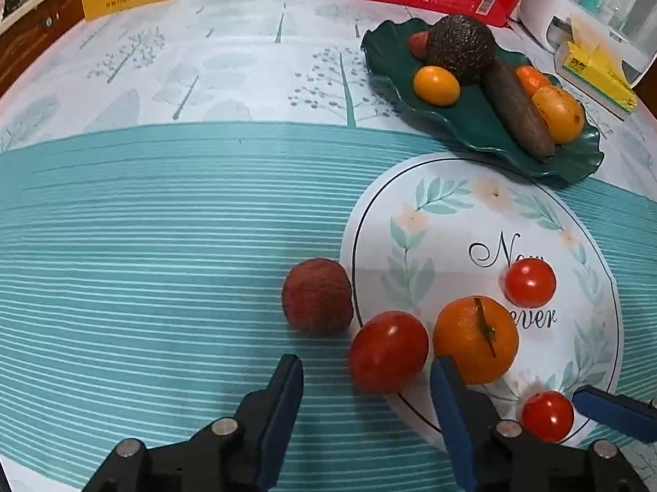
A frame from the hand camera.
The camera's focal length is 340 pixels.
Scanning the photo from the right edge inward, does the brownish lychee show up earlier than the small tomato seen at (530, 282)?
Options: yes | no
-> no
If the gripper were lined up over the tangerine seen at (475, 340) but meant to reach the brownish lychee, which way should it shift in the image, left or right?
Options: left | right
-> left
If the tangerine seen at (475, 340) were pushed a little toward the right edge of the frame, would it get farther from the centre?
Options: yes | no
-> yes
Which one, the small tomato seen at (530, 282) or the red tomato seen at (389, 350), is not the rightmost of the two?
Options: the red tomato | the small tomato
-> the red tomato
